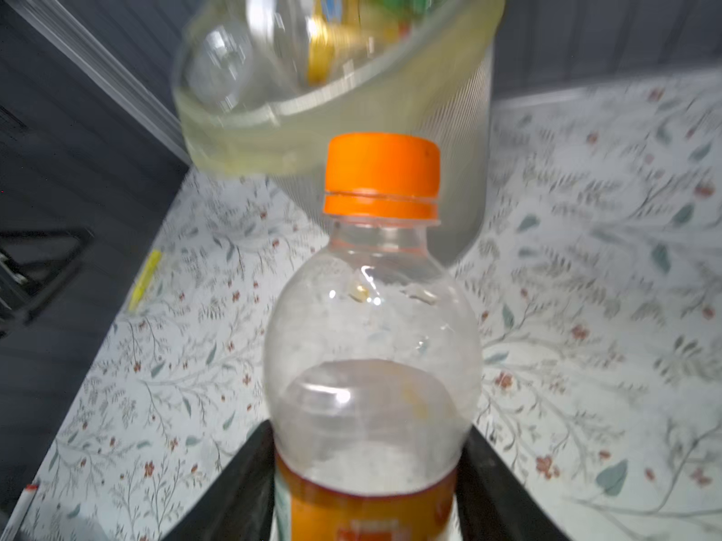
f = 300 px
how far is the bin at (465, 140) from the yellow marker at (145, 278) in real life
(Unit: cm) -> About 64.4 cm
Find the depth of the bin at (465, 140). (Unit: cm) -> About 24.6 cm
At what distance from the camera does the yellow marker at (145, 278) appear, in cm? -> About 61.7 cm
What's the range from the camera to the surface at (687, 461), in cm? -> About 24.6 cm
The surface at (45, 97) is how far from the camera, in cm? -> About 54.4 cm
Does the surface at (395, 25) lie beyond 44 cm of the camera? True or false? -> False
